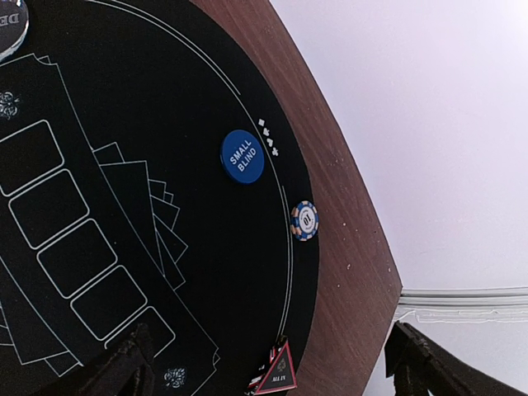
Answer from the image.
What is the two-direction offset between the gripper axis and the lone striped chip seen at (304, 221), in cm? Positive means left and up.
-4, -5

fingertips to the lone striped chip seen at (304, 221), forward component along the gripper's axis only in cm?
19

